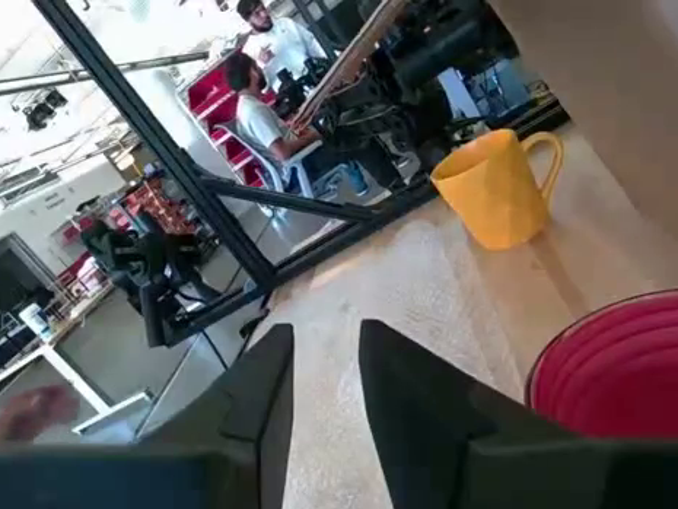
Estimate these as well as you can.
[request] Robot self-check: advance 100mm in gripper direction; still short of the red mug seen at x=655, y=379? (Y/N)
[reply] N
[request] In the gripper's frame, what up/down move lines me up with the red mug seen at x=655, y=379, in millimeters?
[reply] 55 down
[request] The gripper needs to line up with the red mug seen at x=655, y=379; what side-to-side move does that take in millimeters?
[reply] 139 right
